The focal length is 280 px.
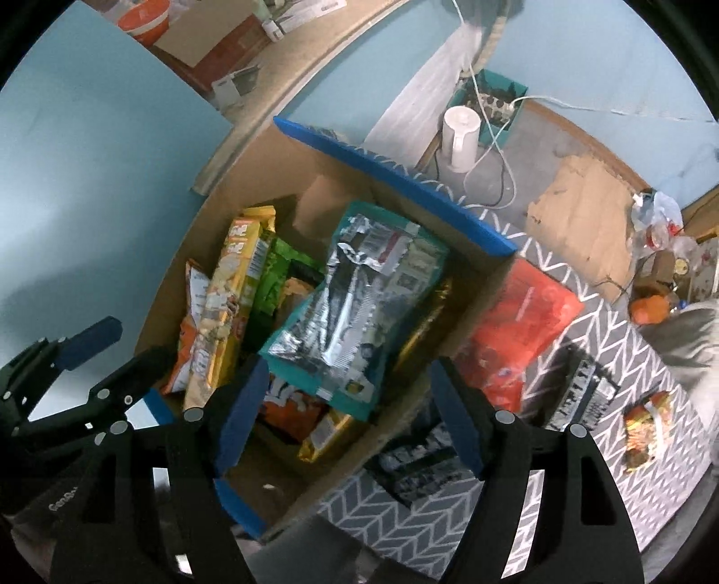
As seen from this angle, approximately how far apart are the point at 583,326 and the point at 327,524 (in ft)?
1.208

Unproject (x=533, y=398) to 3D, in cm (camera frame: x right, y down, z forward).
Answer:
(18.2, 10.6, 21.2)

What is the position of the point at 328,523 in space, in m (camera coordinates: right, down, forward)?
(-0.023, 0.288, 0.253)

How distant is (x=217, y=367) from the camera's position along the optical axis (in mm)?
208

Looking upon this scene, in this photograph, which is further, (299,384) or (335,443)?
(335,443)

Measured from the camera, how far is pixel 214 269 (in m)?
0.265

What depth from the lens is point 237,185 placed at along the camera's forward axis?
0.228 meters

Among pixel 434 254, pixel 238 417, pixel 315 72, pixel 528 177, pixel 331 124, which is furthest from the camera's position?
pixel 528 177

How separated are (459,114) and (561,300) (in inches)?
31.35

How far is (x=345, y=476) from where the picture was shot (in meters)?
0.147

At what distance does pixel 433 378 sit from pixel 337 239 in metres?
0.136

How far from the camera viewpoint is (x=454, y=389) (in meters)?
0.086

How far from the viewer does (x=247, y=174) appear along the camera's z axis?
228mm

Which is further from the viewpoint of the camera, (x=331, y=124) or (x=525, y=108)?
(x=525, y=108)

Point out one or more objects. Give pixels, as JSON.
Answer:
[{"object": "chevron mat", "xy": [405, 535]}]

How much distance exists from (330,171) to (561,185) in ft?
3.559

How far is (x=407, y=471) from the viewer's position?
0.699 feet

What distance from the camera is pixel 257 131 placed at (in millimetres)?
328
